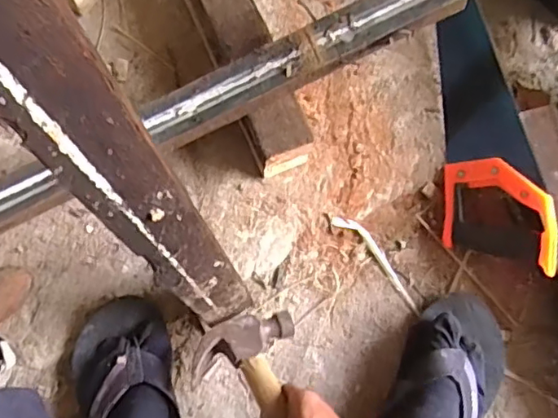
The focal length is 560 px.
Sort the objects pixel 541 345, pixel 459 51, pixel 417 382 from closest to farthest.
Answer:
1. pixel 417 382
2. pixel 541 345
3. pixel 459 51

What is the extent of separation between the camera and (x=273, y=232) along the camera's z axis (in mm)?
670

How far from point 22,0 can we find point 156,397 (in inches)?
18.09

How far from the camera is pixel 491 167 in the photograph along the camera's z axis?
0.658 metres

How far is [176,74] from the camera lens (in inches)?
27.62

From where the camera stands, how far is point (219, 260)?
0.520 m

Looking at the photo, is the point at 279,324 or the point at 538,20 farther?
the point at 538,20

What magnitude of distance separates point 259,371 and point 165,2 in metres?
0.479

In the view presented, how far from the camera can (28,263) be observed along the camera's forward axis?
0.651 metres

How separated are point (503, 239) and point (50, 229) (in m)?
0.540

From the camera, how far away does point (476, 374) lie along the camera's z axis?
0.624 metres

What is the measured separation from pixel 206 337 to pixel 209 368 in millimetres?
82

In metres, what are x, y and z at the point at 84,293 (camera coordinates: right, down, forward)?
(-0.227, 0.099, 0.648)

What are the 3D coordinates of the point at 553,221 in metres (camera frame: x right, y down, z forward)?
(0.295, 0.013, 0.620)

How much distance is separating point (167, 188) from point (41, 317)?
347 mm

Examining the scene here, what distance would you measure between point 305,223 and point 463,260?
0.196 meters

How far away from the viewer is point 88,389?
2.043 ft

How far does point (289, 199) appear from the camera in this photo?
0.674 metres

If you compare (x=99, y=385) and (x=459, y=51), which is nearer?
(x=99, y=385)

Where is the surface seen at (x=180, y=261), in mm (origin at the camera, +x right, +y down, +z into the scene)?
(-86, 46, 485)

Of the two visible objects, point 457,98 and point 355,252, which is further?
point 457,98

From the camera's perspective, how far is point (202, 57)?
2.315 feet

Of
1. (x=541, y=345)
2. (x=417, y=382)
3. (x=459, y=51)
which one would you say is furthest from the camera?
(x=459, y=51)
